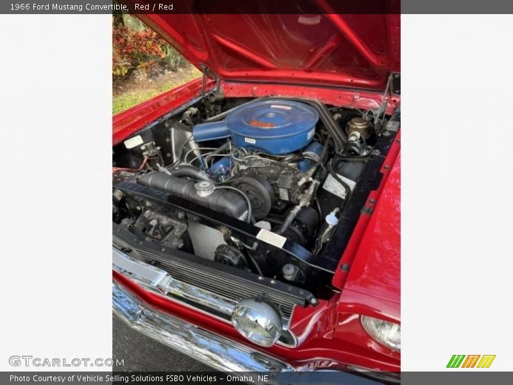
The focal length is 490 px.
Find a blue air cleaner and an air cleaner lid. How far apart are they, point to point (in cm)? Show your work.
Blue air cleaner: at (264, 127), depth: about 189.5 cm
Air cleaner lid: at (272, 119), depth: about 197.2 cm
Gap across the image: about 5.6 cm
Depth gap = 197.2 - 189.5 = 7.7 cm
Straight-line distance = sqrt(gap across the image^2 + depth gap^2) = sqrt(5.6^2 + 7.7^2) = 9.5 cm
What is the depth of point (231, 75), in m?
2.419
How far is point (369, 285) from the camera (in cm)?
121.0
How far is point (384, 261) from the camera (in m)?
1.248
